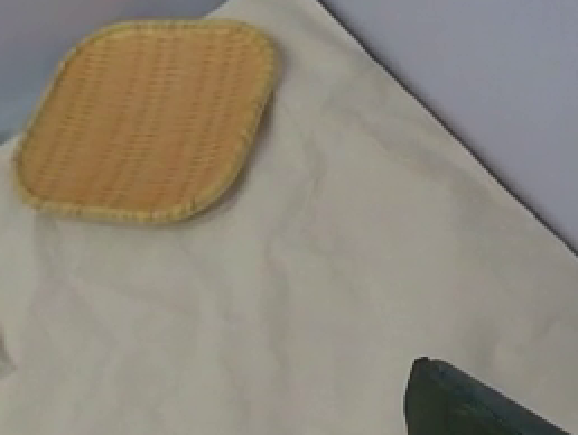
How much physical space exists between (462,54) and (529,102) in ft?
0.216

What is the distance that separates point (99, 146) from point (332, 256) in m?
0.220

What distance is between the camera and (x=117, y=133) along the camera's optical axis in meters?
0.698

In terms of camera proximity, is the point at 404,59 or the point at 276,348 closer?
the point at 276,348

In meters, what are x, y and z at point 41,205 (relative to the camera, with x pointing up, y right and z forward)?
(0.009, -0.190, 0.661)

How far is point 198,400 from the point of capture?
553 mm

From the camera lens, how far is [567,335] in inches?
21.04

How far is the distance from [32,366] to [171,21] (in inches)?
12.68

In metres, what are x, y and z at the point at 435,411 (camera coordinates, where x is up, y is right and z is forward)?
(-0.029, 0.022, 0.135)

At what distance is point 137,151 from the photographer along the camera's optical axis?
2.242 feet

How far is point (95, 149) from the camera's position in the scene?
69.3 cm

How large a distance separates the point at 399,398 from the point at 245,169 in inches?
8.54

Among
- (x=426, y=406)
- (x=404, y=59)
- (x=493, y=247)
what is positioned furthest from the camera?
(x=404, y=59)

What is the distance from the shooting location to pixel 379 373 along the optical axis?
0.537 m

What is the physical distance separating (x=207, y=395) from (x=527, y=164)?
253 mm

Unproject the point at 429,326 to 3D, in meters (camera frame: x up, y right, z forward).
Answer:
(-0.067, 0.084, 0.550)

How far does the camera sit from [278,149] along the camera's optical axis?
661mm

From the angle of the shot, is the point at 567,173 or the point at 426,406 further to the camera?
the point at 567,173

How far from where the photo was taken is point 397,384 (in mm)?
532

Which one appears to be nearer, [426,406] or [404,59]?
[426,406]

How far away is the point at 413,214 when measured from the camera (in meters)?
0.602

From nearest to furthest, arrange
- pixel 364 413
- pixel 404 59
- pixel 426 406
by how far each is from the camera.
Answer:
1. pixel 426 406
2. pixel 364 413
3. pixel 404 59

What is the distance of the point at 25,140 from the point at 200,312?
231 mm
